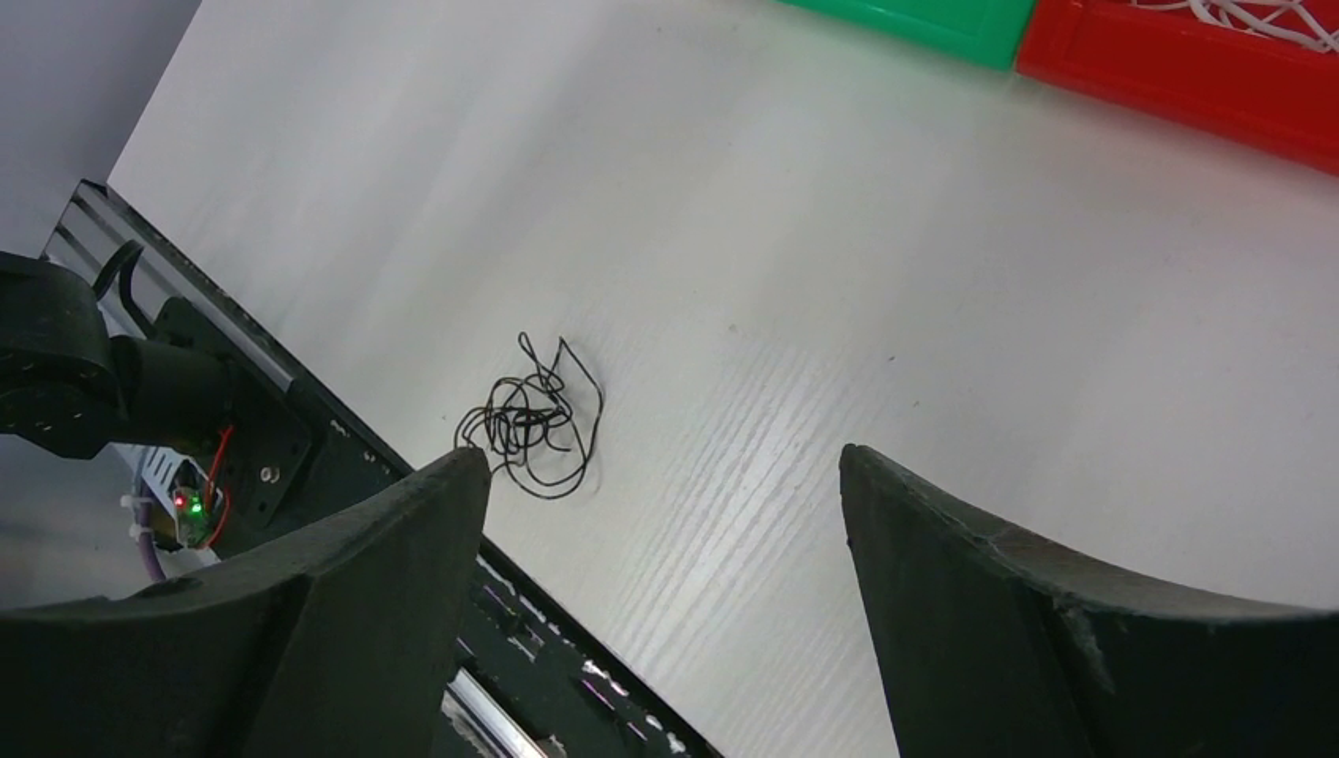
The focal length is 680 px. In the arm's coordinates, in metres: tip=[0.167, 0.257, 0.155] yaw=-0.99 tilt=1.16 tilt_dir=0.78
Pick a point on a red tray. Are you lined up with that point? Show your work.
Red tray: at (1243, 86)
Spot straight below the gripper: (812, 497)
Gap right in the image ≈ 0.150 m
Gap up in the image ≈ 0.121 m
Image right, in the arm's axes = (cos(yaw), sin(yaw)) = (cos(-0.99), sin(-0.99)) = (0.549, -0.836)
Image up, in the arm's axes = (-sin(yaw), cos(yaw)) = (0.836, 0.549)
Move = gap right * image right + gap up * image up = 0.150 * (0.549, -0.836) + 0.121 * (0.836, 0.549) = (0.184, -0.059) m
New position = tip + move = (0.167, 0.257) + (0.184, -0.059) = (0.351, 0.198) m
Distance to move = sqrt(0.184^2 + (-0.059)^2) = 0.193 m
Lined up (within 0.02 m)? 0.193 >= 0.02, so no
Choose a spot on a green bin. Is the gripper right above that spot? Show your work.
Green bin: at (973, 30)
Spot straight below the gripper: (812, 497)
Gap right in the image ≈ 0.076 m
Gap up in the image ≈ 0.168 m
Image right, in the arm's axes = (cos(yaw), sin(yaw)) = (cos(-0.99), sin(-0.99)) = (0.549, -0.836)
Image up, in the arm's axes = (-sin(yaw), cos(yaw)) = (0.836, 0.549)
Move = gap right * image right + gap up * image up = 0.076 * (0.549, -0.836) + 0.168 * (0.836, 0.549) = (0.182, 0.029) m
New position = tip + move = (0.167, 0.257) + (0.182, 0.029) = (0.349, 0.286) m
Distance to move = sqrt(0.182^2 + 0.029^2) = 0.184 m
Lined up (within 0.02 m)? 0.184 >= 0.02, so no
